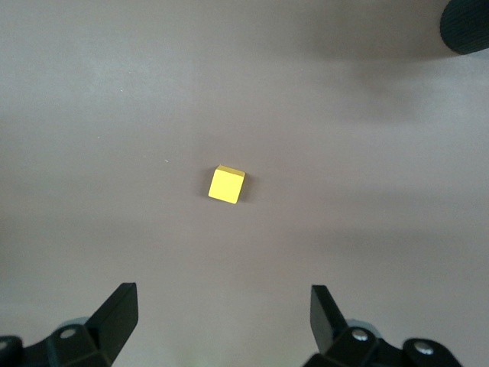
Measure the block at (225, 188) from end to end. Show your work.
True span ≈ 5.7 cm
Opposite edges: (222, 201), (231, 168)
Span in pixels = √((231 - 222)² + (201 - 168)²) = 34 px
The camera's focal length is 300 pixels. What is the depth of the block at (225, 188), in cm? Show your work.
Depth = focal length × true span / span in pixels = 300 × 5.7 / 34 = 50.3 cm
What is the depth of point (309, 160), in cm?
53.1
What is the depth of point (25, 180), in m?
0.56
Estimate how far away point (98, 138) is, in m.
0.54
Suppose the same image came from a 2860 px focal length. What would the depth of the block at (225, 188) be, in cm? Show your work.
Depth = focal length × true span / span in pixels = 2860 × 5.7 / 34 = 479.5 cm
